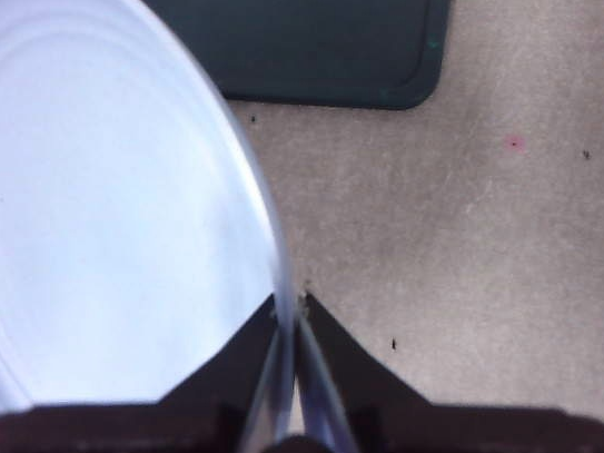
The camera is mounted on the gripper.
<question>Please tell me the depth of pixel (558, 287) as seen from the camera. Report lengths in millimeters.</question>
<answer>Roughly 276 mm from the viewpoint.</answer>
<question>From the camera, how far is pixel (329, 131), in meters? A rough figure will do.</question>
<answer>Roughly 0.32 m from the viewpoint.</answer>
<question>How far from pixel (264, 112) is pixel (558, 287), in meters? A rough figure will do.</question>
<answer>I'd say 0.20 m.</answer>
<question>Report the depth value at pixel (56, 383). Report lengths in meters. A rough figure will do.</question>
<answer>The camera is 0.20 m from pixel (56, 383).</answer>
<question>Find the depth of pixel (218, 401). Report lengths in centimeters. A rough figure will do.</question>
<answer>It's roughly 8 cm from the lens.</answer>
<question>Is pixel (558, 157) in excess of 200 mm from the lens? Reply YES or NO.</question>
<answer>YES</answer>
